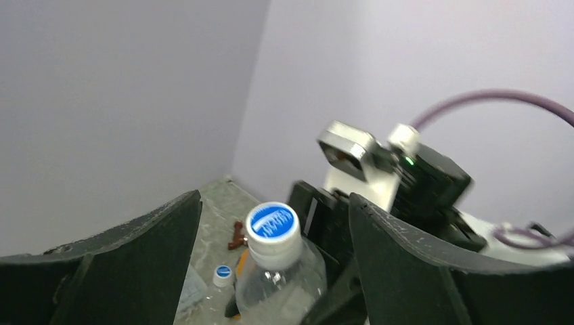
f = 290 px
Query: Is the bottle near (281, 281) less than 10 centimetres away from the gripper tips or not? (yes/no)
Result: yes
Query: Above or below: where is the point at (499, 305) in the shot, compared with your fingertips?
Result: below
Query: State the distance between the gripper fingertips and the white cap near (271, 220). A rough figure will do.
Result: 2 centimetres
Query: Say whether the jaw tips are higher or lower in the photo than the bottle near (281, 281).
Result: higher
